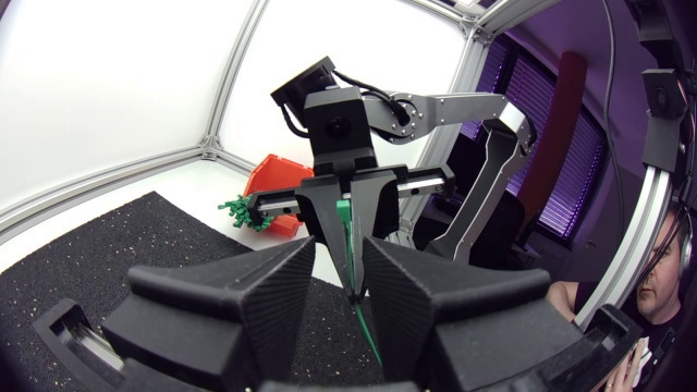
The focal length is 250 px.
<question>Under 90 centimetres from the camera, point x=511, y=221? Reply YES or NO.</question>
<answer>NO</answer>
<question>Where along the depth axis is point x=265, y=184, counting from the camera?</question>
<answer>I'd say 68.2 centimetres.</answer>
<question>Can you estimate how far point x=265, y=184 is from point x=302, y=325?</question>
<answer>I'd say 43.9 centimetres.</answer>
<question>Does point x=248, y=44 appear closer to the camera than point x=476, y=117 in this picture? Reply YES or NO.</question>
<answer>NO</answer>
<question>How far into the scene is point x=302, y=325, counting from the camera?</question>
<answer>It's about 32.5 centimetres away.</answer>
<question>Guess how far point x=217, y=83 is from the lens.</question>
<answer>72.5 centimetres or so.</answer>
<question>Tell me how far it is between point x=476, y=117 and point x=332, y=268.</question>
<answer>41.6 centimetres</answer>
